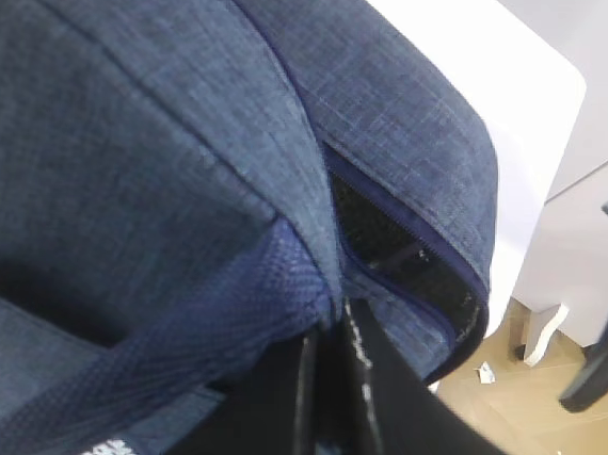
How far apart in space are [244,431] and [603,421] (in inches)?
59.36

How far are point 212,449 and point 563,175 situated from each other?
1.074 meters

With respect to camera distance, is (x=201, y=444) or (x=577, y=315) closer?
(x=201, y=444)

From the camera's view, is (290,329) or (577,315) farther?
(577,315)

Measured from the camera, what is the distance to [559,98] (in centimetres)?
48.9

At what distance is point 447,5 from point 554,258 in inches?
33.76

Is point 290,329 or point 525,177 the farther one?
point 525,177

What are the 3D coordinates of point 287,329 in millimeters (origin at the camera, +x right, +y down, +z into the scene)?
(-3, 17, 89)

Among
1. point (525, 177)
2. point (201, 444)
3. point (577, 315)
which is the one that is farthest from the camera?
point (577, 315)

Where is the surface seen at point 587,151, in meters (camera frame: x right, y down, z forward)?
(0.520, -0.139, 0.950)

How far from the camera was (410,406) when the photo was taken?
7.3 cm

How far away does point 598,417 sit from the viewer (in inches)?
51.38

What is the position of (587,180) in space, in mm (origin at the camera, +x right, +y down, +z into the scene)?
(542, -90, 993)

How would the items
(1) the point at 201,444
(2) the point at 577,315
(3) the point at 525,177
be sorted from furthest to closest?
(2) the point at 577,315 → (3) the point at 525,177 → (1) the point at 201,444

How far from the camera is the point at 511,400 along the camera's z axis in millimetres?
1220

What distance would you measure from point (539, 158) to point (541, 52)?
15.1 centimetres

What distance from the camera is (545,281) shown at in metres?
1.237

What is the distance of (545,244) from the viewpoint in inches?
45.34

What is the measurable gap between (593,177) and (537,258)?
26.7 centimetres

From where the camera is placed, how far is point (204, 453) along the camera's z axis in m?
0.069

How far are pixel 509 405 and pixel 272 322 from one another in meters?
1.277

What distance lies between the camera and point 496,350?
126.4 cm

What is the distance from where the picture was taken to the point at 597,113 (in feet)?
2.924
